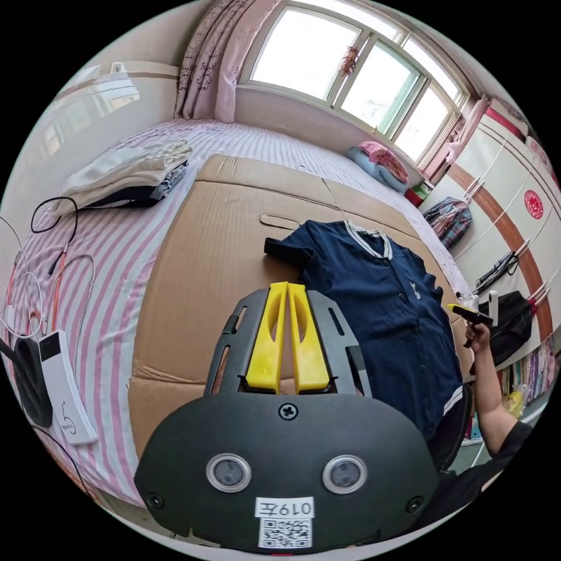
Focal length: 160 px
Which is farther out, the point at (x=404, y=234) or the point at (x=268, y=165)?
the point at (x=404, y=234)
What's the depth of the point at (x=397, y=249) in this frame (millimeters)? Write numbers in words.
five hundred twenty-five millimetres
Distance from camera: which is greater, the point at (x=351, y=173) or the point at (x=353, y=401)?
the point at (x=351, y=173)
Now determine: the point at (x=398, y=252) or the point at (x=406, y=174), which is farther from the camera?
the point at (x=406, y=174)
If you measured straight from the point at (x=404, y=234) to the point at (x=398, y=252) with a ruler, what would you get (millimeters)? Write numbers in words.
two hundred seventy-six millimetres
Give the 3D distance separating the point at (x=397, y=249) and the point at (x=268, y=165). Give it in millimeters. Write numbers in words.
five hundred ninety-nine millimetres
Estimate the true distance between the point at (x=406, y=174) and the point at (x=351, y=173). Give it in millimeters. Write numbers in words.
nine hundred fifty-six millimetres
